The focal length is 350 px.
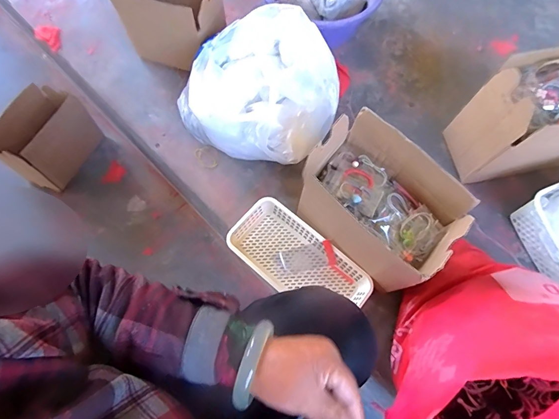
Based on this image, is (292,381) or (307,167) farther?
(307,167)

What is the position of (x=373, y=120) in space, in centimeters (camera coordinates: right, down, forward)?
(14.8, -14.1, 56.2)

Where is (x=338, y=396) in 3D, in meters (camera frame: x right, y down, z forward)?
(0.049, 0.157, 0.297)

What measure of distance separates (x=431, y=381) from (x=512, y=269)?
29.9 cm

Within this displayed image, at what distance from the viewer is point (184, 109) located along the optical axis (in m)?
0.757

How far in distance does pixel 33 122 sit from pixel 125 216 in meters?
0.316

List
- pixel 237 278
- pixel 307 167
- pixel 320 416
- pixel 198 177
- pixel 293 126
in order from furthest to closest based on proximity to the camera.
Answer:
pixel 237 278
pixel 198 177
pixel 293 126
pixel 307 167
pixel 320 416

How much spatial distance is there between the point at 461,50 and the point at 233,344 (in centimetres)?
90.7

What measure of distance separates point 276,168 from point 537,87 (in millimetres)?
479

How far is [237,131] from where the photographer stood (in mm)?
655

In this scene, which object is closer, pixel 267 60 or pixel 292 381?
pixel 292 381

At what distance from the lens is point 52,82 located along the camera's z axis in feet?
3.387

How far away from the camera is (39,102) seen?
0.835 metres

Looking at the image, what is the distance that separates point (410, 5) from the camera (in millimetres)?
935

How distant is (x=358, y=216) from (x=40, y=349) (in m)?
0.481

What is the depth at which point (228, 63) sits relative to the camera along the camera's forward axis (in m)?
0.712

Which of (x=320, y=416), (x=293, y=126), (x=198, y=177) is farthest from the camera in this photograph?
(x=198, y=177)

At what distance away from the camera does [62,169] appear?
0.889m

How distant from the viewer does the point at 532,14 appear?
3.147ft

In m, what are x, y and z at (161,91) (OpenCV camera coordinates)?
(-0.277, -0.275, 0.814)

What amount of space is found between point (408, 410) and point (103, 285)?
0.382m

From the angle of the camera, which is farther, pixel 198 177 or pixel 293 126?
pixel 198 177

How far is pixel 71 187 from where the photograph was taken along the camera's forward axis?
967 mm
